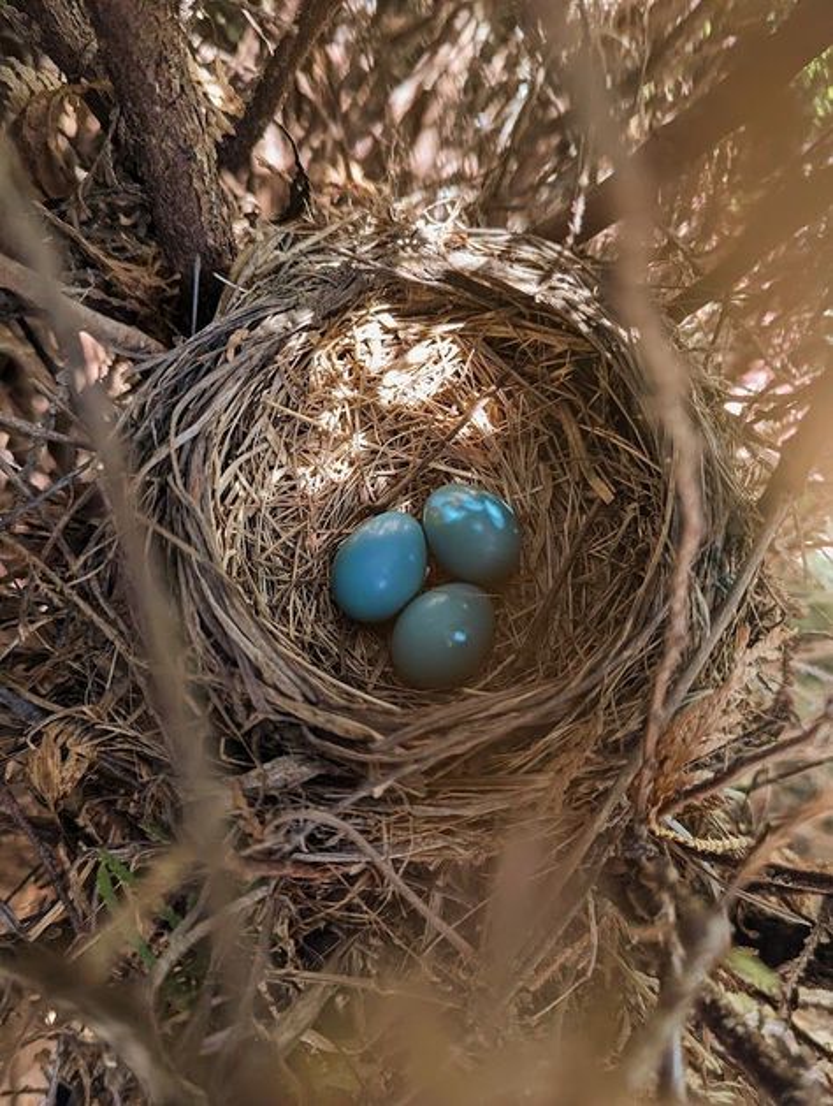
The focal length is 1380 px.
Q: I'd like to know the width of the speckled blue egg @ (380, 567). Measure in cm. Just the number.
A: 2.1
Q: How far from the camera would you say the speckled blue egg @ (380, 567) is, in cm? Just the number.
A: 31.8
